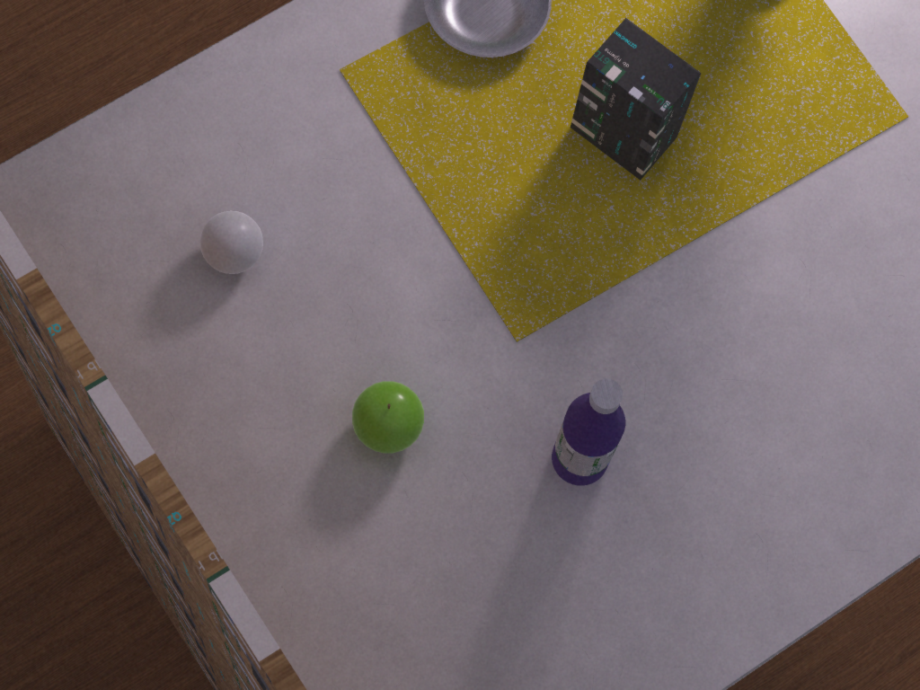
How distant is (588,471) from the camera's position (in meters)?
2.09

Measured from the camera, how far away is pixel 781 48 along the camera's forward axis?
231.3 cm

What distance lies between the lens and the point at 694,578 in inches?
83.38

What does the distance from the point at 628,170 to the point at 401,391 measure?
37.6 cm

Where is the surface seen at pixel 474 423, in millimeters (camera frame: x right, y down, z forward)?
(16, 83, 2157)

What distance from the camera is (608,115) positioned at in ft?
7.14

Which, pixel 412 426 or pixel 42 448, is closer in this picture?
pixel 412 426

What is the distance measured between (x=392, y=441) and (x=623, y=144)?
16.39 inches

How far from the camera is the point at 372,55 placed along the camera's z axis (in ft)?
7.49

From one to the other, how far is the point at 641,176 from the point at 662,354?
0.20m

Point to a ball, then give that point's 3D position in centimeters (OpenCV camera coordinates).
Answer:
[231, 242], at (-23.9, -10.7, 213.7)

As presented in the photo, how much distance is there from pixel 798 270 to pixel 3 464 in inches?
52.34

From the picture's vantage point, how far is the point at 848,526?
2144 millimetres

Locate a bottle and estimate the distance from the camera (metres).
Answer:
(589, 434), 1.992 metres

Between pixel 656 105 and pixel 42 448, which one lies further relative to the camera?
pixel 42 448

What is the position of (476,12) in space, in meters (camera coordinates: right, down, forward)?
(0.019, -0.374, 2.302)

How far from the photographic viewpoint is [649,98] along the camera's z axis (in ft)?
6.90

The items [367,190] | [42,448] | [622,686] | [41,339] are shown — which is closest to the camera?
[41,339]

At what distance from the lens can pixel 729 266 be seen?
2229mm
